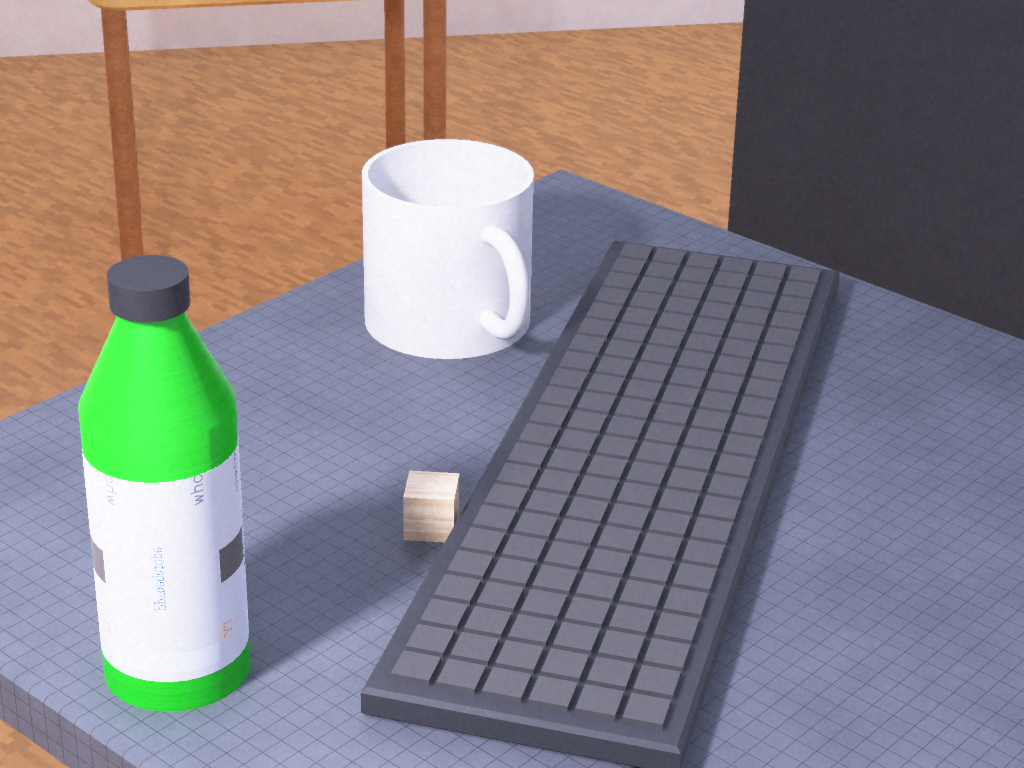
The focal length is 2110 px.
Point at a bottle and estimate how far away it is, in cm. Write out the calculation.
Location: (164, 499)
Opposite edges: (144, 255), (182, 710)
Apparent size = √((182 - 144)² + (710 - 255)²) = 457 px
True size ≈ 18.7 cm
Distance = focal length × true size / apparent size = 2110 × 18.7 / 457 = 86.3 cm
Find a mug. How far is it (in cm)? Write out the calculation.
Location: (447, 253)
Opposite edges: (363, 249), (531, 249)
Apparent size = 531 - 363 = 168 px
True size ≈ 8.8 cm
Distance = focal length × true size / apparent size = 2110 × 8.8 / 168 = 110.5 cm
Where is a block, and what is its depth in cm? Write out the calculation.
Location: (430, 505)
Opposite edges: (431, 472), (431, 541)
Apparent size = 541 - 472 = 69 px
True size ≈ 3.1 cm
Distance = focal length × true size / apparent size = 2110 × 3.1 / 69 = 94.8 cm
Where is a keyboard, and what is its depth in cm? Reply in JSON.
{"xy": [615, 514], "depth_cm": 94.8}
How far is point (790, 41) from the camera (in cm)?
142.2
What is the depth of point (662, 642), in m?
0.86
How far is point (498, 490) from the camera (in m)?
0.96
